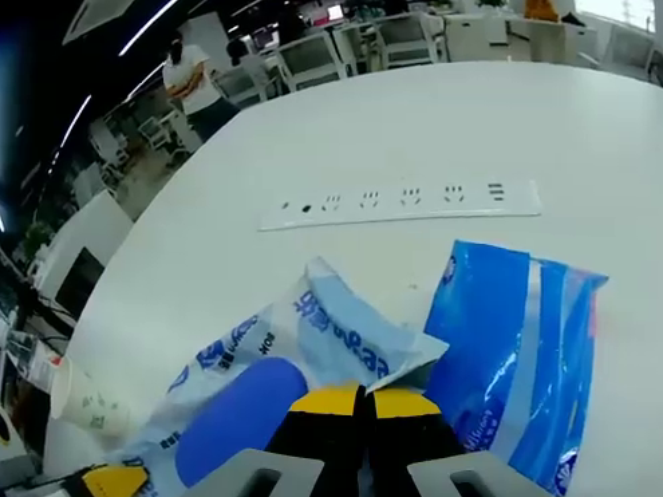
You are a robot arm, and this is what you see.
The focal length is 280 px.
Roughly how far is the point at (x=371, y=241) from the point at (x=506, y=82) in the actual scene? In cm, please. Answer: 48.2 centimetres.
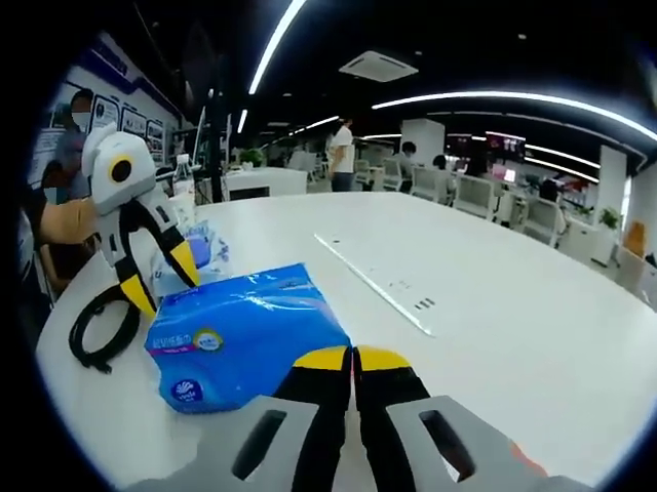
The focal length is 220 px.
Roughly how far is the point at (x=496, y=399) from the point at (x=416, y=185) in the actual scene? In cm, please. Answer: 340.4 centimetres.
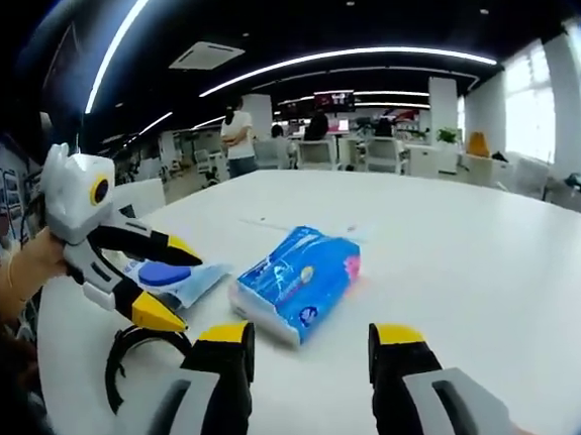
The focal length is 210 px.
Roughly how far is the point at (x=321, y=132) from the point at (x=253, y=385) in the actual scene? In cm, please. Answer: 265.0 centimetres.
